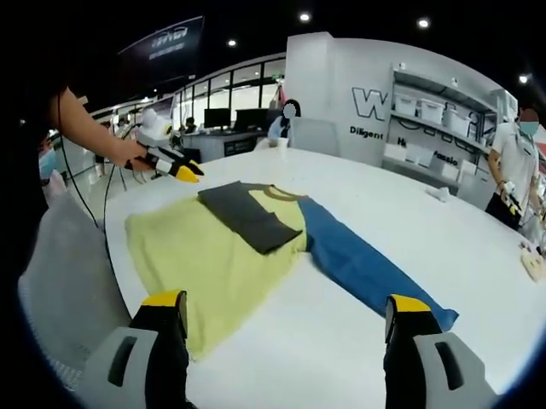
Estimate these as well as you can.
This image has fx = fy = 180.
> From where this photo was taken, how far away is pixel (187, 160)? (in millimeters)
367mm.
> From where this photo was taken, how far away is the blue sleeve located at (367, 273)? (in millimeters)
261mm.
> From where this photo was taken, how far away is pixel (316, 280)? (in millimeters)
252mm.
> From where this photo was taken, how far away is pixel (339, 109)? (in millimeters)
2293mm.
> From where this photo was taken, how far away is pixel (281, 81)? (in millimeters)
2975mm.
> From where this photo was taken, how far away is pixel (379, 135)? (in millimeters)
2157mm.
